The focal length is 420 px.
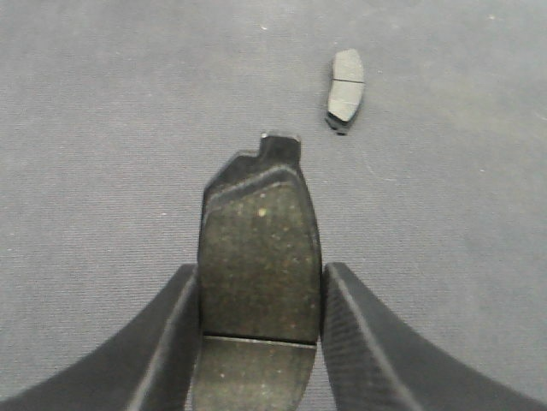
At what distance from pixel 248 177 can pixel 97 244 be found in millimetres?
297

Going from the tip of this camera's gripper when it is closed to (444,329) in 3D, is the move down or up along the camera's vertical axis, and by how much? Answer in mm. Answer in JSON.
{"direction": "down", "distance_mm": 84}

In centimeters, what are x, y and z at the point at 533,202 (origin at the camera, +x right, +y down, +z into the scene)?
(25.1, 1.4, 39.7)

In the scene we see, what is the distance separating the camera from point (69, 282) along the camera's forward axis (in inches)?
14.11

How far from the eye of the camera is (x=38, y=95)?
17.83 inches

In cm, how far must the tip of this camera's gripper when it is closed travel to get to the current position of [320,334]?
2.0

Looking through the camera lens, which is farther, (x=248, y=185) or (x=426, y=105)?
(x=426, y=105)

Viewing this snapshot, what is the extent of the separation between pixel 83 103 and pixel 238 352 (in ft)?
1.31

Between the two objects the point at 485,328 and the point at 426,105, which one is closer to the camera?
the point at 485,328

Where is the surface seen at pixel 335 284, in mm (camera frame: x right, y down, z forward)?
(18, 24, 106)

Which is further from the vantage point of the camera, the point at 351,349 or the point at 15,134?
the point at 15,134

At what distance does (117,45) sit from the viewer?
49.0cm

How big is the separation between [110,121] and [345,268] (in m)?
0.38

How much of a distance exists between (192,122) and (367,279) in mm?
230

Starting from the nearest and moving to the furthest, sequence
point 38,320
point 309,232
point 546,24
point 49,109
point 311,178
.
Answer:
point 309,232 → point 38,320 → point 311,178 → point 49,109 → point 546,24

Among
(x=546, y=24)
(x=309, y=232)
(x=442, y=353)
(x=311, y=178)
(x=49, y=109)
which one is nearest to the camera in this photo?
(x=442, y=353)

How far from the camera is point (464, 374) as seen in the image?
69 millimetres

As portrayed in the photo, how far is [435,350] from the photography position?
7.8 centimetres

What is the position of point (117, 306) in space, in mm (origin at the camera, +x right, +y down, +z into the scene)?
(-120, 98, 349)

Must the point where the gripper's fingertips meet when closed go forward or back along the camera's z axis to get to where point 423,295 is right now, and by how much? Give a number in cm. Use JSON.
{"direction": "forward", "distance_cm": 23.6}

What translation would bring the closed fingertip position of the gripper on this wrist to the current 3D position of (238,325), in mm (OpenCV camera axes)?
(-7, 8, -2)

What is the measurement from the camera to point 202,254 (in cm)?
11.7

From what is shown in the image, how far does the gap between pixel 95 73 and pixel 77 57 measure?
33 millimetres

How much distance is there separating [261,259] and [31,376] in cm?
30.1

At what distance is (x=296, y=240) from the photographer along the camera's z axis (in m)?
0.12

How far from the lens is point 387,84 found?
1.518ft

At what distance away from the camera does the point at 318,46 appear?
1.606 feet
